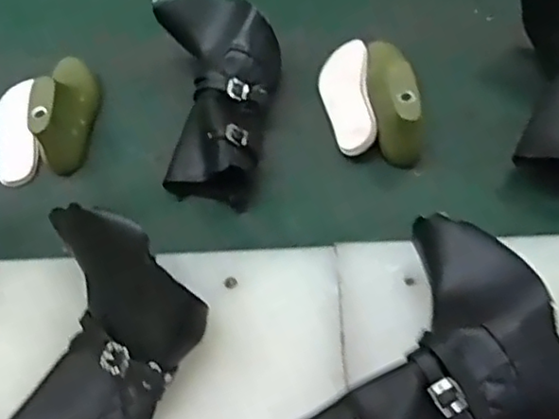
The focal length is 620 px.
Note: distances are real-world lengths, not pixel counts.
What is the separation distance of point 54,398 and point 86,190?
24.8cm

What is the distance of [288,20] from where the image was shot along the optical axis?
0.768 meters

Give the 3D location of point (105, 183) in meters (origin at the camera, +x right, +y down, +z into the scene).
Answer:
(-0.186, -0.027, 0.651)

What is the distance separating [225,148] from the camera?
59.5cm

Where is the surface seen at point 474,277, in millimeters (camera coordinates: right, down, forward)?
(141, 49, 462)

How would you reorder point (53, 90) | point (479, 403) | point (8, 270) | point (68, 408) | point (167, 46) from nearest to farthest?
point (479, 403) < point (68, 408) < point (8, 270) < point (53, 90) < point (167, 46)

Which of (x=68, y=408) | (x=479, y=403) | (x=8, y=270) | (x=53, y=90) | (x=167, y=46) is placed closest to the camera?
(x=479, y=403)

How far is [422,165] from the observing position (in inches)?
25.01

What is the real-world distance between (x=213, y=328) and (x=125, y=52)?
0.429m

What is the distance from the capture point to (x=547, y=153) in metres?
0.572

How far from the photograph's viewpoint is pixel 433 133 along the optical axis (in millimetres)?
650

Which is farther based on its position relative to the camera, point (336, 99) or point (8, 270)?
point (336, 99)

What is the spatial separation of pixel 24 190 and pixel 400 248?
399 millimetres

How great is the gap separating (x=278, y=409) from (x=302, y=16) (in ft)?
1.627

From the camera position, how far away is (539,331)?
0.431 m

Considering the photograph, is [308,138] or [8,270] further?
[308,138]

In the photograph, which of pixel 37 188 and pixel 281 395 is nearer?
pixel 281 395

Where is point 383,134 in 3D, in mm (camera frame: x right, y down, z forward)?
(104, -75, 635)

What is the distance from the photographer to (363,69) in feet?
2.201

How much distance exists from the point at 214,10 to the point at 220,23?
15mm

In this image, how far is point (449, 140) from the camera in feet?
2.128

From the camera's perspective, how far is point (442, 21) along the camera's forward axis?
75.9 centimetres

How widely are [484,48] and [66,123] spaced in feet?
1.550
